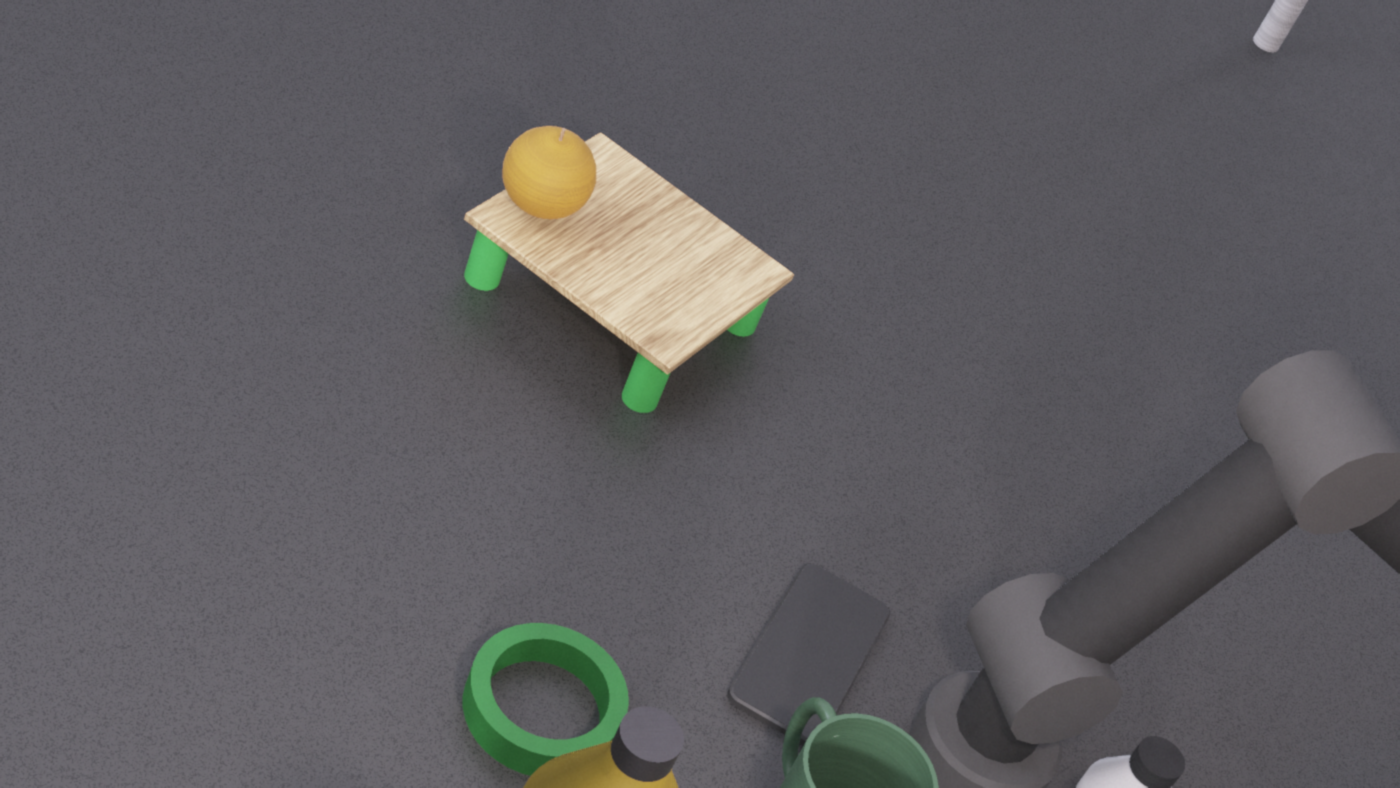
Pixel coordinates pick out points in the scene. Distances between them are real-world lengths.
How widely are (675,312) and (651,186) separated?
0.450 feet

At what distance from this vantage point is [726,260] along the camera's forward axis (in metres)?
1.593

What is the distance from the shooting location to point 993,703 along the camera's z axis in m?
1.341

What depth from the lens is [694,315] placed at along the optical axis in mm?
1539

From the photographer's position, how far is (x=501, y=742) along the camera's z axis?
128.4 centimetres

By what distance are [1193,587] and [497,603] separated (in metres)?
0.442

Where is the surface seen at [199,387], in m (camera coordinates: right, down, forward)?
(-0.338, -0.004, 1.433)

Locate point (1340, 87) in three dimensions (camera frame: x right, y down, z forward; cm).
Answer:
(65.4, -31.3, 216.6)

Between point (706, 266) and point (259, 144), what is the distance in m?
0.356

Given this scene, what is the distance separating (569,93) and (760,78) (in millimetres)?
191

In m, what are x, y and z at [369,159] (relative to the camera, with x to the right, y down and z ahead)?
(-0.256, -0.182, 1.645)

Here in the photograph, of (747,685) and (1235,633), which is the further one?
(1235,633)

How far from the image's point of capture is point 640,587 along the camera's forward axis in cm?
142.6

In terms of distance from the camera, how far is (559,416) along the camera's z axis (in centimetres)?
151.4

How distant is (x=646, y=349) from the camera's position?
1.500m

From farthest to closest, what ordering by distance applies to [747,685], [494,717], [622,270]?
1. [622,270]
2. [747,685]
3. [494,717]

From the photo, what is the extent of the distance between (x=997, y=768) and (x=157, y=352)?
0.626 meters

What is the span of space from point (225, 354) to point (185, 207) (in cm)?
14.8

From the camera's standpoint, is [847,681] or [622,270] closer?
[847,681]

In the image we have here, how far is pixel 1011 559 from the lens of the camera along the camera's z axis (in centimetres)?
155.0

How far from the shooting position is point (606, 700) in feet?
4.366

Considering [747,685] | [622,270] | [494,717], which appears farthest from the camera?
[622,270]

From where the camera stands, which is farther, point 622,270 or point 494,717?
point 622,270
